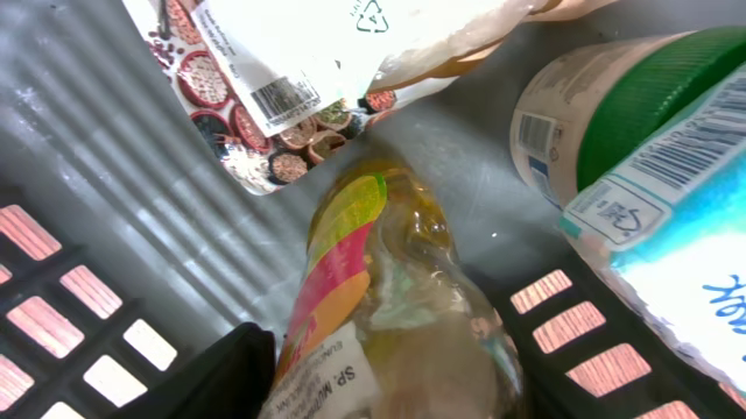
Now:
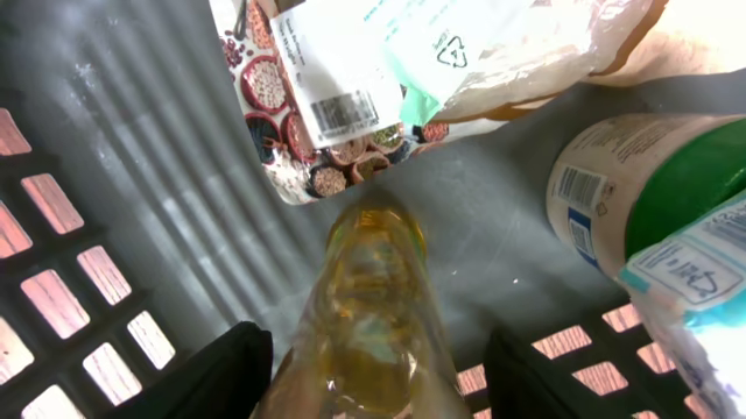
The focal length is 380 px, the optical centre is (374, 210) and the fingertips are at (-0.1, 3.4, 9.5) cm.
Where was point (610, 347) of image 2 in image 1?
[589, 286]
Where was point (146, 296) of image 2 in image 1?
[138, 305]
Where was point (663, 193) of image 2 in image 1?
[605, 130]
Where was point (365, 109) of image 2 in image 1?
[304, 90]
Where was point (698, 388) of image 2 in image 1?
[642, 320]
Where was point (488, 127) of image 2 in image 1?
[438, 86]
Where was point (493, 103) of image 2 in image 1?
[436, 60]
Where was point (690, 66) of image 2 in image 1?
out of view
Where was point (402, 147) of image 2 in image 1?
[353, 121]
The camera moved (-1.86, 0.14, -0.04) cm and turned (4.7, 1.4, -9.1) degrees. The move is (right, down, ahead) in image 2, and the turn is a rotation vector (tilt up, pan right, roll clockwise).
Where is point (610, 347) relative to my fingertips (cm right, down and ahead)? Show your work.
In image 1: (589, 286)
Lens distortion: small
Corrected for the turn = (589, 286) rotated by (-4.7, -1.4, 9.1) degrees = (565, 351)
Parallax in x = 565 - 610 = -45 px
Pixels from centre = 565 - 374 = 191 px
Depth = (focal length · move right - pixels from centre · move ahead) / parallax = (380 · (-1.86) - 191 · (-0.04)) / (-45) = (-706.8 - (-7.64)) / (-45) = -699.16 / (-45) = 15.5 cm
Right of the camera ≈ 9.8 cm
Down from the camera ≈ 5.7 cm
From the fingertips = (right, down, depth) - fingertips = (9.8, 5.7, 15.5) - (-0.1, 3.4, 9.5) = (9.9, 2.3, 6.0) cm
Between the fingers? no
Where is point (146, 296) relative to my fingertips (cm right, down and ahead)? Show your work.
In image 1: (138, 305)
Lens distortion: small
Corrected for the turn = (138, 305) rotated by (-4.7, -1.4, 9.1) degrees = (105, 299)
Parallax in x = 105 - 146 = -41 px
Pixels from centre = 105 - 374 = -269 px
Depth = (focal length · move right - pixels from centre · move ahead) / parallax = (380 · (-1.86) - (-269) · (-0.04)) / (-41) = (-706.8 - 10.76) / (-41) = -717.56 / (-41) = 17.5 cm
Right of the camera = (x - centre x) · depth / focal length = (146 - 374) · 17.5 / 380 = -10.5 cm
Down from the camera = (y - centre y) · depth / focal length = (296 - 210) · 17.5 / 380 = 4.0 cm
From the fingertips = (right, down, depth) - fingertips = (-10.5, 4.0, 17.5) - (-0.1, 3.4, 9.5) = (-10.4, 0.6, 8.0) cm
Between the fingers? no
